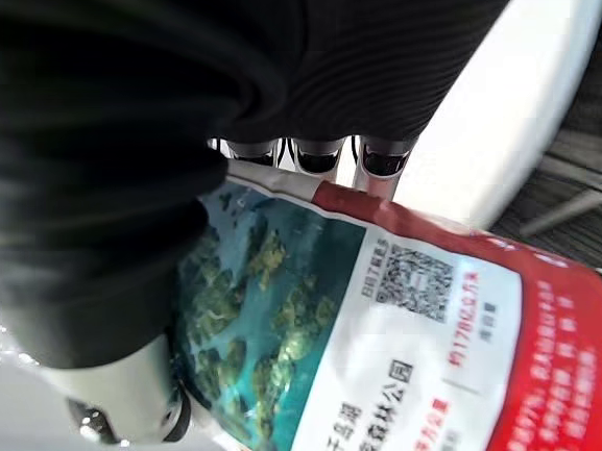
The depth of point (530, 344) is 6.5 cm.
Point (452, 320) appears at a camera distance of 6.8 cm.
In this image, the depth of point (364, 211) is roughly 8.0 cm.
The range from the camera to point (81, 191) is 4.2 cm.
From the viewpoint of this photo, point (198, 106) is 4.7 cm away.
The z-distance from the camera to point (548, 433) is 5.9 cm.
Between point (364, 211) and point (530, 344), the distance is 4.5 cm.
